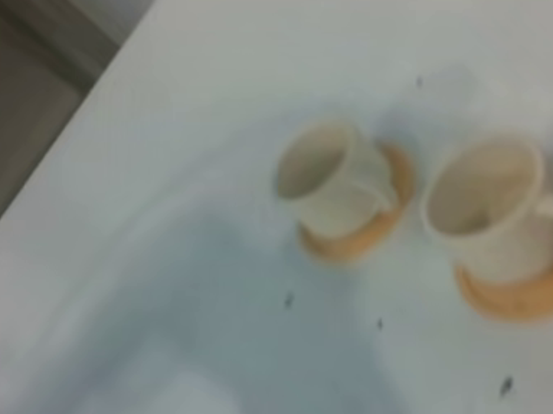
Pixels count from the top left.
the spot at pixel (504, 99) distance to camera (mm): 413
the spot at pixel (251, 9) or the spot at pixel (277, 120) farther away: spot at pixel (251, 9)
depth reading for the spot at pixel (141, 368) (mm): 493
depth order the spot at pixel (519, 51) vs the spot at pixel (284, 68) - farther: spot at pixel (284, 68)
